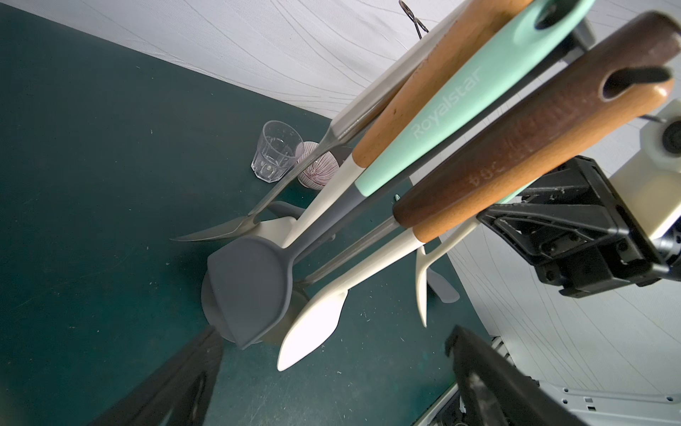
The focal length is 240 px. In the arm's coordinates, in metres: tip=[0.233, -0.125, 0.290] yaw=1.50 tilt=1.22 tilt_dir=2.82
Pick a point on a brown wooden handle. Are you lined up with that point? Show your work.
Brown wooden handle: at (564, 105)
Spot straight below the gripper: (198, 386)
Error right in the image ≈ 0.030 m
Error up in the image ≈ 0.056 m
Image right, in the arm's axes = (cos(yaw), sin(yaw)) = (cos(1.50), sin(1.50)) = (0.071, 0.997)
Image up, in the arm's axes = (-sin(yaw), cos(yaw)) = (-0.997, 0.071)
Move = error right · image right + error up · image up = 0.030 · (0.071, 0.997) + 0.056 · (-0.997, 0.071) = (-0.054, 0.034) m
Target = tip + move = (0.233, -0.125) + (-0.054, 0.034) = (0.179, -0.091) m
Length of the move = √((-0.054)² + 0.034²) = 0.064 m
Lined up (within 0.02 m)? 0.064 ≥ 0.02, so no
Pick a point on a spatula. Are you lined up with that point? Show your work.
Spatula: at (249, 267)
Spot straight below the gripper: (198, 386)
Error right in the image ≈ -0.007 m, ignoring height (the point only appears right of the landing spot because of the viewpoint)
Error up in the image ≈ 0.081 m
Image right, in the arm's axes = (cos(yaw), sin(yaw)) = (cos(1.50), sin(1.50)) = (0.071, 0.997)
Image up, in the arm's axes = (-sin(yaw), cos(yaw)) = (-0.997, 0.071)
Move = error right · image right + error up · image up = -0.007 · (0.071, 0.997) + 0.081 · (-0.997, 0.071) = (-0.081, -0.001) m
Target = tip + move = (0.233, -0.125) + (-0.081, -0.001) = (0.152, -0.126) m
Length of the move = √((-0.081)² + (-0.001)²) = 0.081 m
Lined up (within 0.02 m)? 0.081 ≥ 0.02, so no
